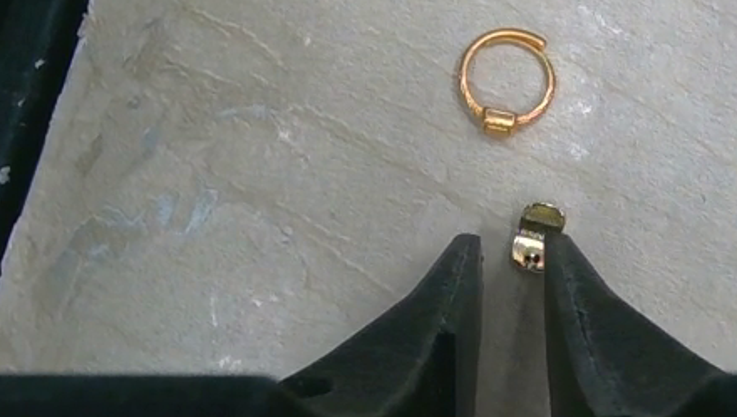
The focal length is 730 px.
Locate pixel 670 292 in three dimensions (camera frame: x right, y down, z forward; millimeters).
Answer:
(64, 18, 147)

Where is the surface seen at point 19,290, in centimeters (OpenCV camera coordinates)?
(-7.2, 1.7, 17.2)

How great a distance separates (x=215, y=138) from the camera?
0.554 feet

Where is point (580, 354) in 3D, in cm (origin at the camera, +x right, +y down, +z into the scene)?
(2.5, 1.7, 8.3)

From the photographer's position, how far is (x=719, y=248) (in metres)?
0.15

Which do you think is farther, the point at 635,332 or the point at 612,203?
the point at 612,203

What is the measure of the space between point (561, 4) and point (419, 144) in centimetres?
4.6

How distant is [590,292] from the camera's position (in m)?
0.10

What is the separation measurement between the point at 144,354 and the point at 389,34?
0.09 metres

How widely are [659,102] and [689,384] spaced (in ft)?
0.32

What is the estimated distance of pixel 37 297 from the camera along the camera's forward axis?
0.17 m

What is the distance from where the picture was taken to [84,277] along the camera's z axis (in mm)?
170

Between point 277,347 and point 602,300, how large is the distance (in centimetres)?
8.1

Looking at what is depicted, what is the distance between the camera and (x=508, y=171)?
156mm

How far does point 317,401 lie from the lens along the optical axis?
7.1 cm

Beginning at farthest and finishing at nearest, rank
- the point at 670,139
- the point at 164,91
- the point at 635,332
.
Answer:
the point at 164,91
the point at 670,139
the point at 635,332

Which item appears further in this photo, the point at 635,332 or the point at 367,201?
the point at 367,201

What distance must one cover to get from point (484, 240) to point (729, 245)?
0.174 ft

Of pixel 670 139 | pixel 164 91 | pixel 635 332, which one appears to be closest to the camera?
pixel 635 332

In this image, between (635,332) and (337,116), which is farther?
(337,116)

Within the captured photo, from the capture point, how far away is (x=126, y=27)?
176 mm

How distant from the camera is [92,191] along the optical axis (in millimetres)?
172

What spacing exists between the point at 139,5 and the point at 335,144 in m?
0.06
